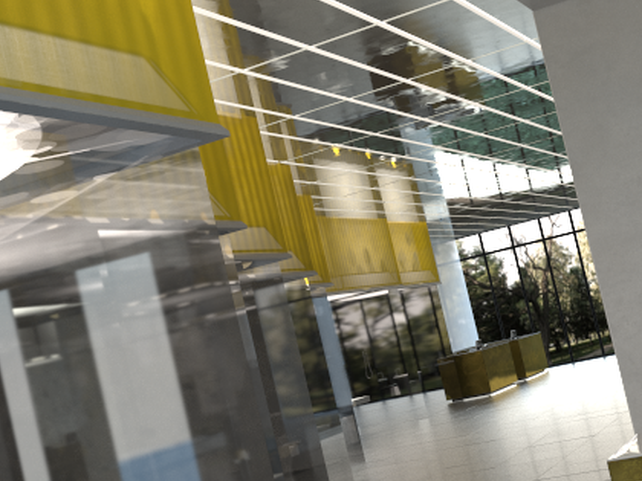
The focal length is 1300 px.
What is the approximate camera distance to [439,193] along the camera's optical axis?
3482 cm

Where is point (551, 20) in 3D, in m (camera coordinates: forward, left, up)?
(13.70, -2.27, 2.19)

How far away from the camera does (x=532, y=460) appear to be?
2183 centimetres

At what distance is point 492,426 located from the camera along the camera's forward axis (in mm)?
30256

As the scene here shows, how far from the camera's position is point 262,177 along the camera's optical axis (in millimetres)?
18226

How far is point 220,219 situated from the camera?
1287cm

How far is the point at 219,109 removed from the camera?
683 inches

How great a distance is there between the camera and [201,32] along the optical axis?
13.4 meters

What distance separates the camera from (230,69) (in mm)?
15319

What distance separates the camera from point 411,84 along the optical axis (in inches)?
748

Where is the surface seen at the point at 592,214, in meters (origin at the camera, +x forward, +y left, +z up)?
(13.54, -2.67, 0.24)

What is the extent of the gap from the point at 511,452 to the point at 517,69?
7.42 meters

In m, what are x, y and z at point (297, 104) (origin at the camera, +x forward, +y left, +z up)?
(18.35, 0.36, 1.87)

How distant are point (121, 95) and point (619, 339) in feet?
25.8

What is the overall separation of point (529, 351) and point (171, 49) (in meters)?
42.4

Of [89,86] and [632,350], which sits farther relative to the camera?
[632,350]

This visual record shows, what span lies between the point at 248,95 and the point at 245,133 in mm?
1189

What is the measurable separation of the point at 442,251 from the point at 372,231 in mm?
15806

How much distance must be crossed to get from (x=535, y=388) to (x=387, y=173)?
15319 millimetres
